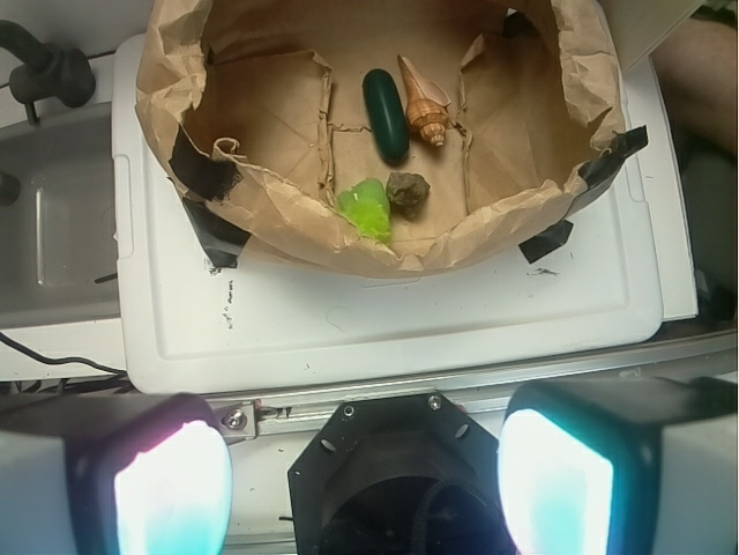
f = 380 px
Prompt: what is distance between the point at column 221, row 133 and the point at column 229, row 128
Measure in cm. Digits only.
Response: 0.7

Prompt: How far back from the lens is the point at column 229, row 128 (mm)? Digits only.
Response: 287

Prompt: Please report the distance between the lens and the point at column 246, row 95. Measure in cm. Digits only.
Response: 28.7

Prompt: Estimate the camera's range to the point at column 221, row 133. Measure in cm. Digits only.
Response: 28.7

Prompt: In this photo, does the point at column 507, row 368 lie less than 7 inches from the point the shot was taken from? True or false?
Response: False

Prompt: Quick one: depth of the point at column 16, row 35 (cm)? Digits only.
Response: 24.2

